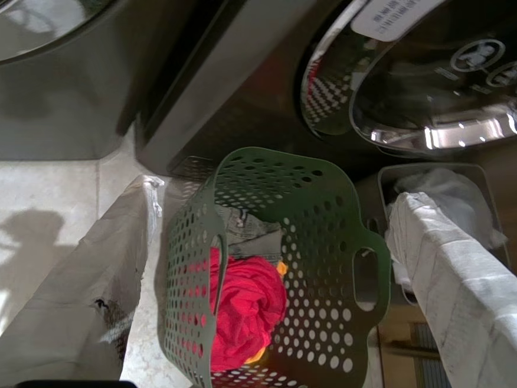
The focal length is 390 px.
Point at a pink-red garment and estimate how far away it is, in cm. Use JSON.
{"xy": [253, 293], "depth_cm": 63.3}
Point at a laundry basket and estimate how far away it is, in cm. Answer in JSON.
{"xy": [292, 189], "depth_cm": 73.3}
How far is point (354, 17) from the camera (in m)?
0.352
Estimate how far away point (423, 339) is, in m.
0.871
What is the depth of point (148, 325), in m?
0.742
